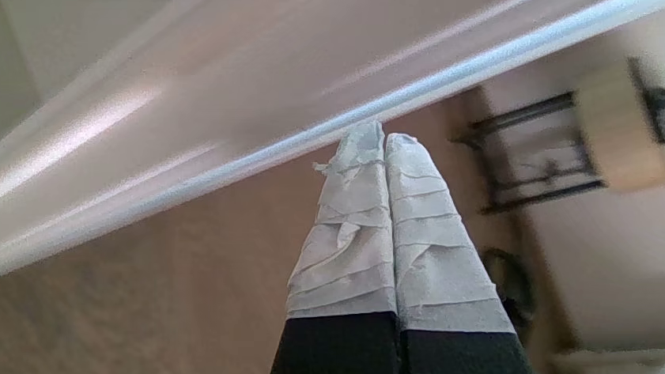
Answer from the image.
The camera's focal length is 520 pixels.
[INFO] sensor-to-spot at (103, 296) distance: 744 mm.
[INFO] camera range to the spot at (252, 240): 1009 mm.
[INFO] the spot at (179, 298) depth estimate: 843 mm.
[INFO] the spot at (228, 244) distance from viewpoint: 956 mm.
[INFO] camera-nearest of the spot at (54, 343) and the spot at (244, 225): The spot at (54, 343).
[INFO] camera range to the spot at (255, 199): 1043 mm.
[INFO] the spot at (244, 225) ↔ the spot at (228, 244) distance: 60 mm.
